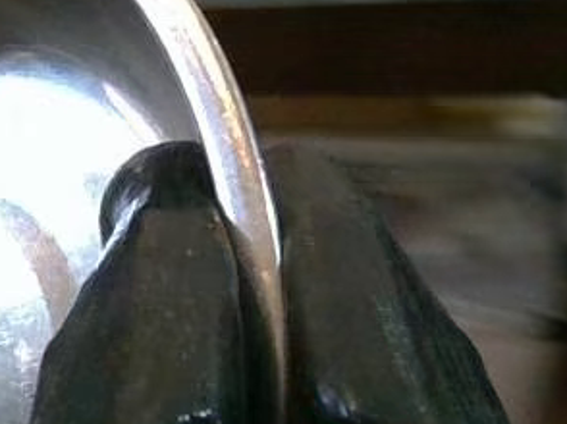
Need the closer of the spot at pixel (253, 336) and the spot at pixel (6, 243) to the camera. the spot at pixel (253, 336)
Need the closer of the spot at pixel (4, 89) and the spot at pixel (259, 342) to the camera. the spot at pixel (259, 342)
Need the closer of the spot at pixel (324, 421) and the spot at pixel (504, 116) to the camera. the spot at pixel (324, 421)
What's the depth of the spot at pixel (346, 270) in this frame in centimetres? approximately 7.1 centimetres
